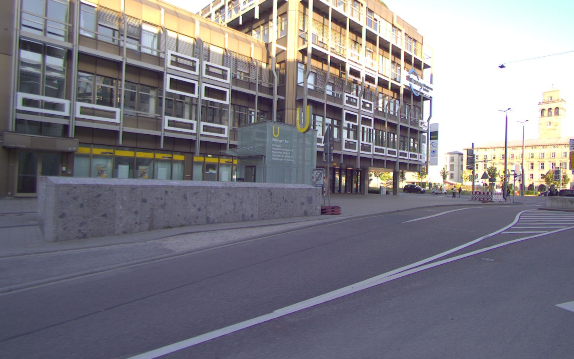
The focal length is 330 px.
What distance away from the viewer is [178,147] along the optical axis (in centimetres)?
2357

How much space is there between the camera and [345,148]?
3085cm

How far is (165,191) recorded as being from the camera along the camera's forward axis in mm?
9040

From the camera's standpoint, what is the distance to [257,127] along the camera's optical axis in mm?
16823

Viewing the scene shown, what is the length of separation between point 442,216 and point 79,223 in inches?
494

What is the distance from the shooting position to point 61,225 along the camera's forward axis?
24.9 feet

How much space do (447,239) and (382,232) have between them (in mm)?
1600

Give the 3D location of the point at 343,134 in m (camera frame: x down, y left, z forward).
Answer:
(-4.36, -5.66, 33.28)

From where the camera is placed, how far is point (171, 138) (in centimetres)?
2327

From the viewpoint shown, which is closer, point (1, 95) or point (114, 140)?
point (1, 95)

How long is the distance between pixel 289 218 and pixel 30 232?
271 inches

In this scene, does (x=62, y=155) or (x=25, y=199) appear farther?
(x=62, y=155)

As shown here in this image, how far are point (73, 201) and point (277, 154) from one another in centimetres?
1027

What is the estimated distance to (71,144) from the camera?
59.3 feet

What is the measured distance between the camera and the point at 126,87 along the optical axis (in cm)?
2130

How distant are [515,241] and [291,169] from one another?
440 inches

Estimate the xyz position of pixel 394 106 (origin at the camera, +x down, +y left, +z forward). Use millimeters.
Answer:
(-8499, -13057, 40140)

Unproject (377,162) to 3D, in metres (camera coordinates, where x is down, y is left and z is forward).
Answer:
(-1.82, -10.02, 36.84)

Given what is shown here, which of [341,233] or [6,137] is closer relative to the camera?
[341,233]

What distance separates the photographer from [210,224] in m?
9.48

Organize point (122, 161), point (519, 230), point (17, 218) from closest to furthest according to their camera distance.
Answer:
point (519, 230) < point (17, 218) < point (122, 161)

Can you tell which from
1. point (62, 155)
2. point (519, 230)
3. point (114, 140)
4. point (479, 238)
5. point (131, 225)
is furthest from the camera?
point (114, 140)

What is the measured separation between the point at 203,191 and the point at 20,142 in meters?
12.9
